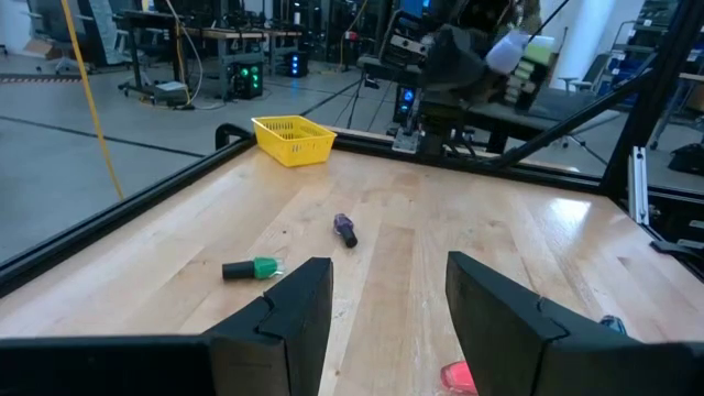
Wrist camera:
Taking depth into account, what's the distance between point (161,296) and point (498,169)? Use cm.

approx. 63.3 centimeters

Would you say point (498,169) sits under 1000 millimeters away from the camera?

yes

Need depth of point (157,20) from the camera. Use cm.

approx. 368.2 centimeters

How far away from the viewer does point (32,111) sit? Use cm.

approx. 337.7 centimeters

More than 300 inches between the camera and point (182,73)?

no

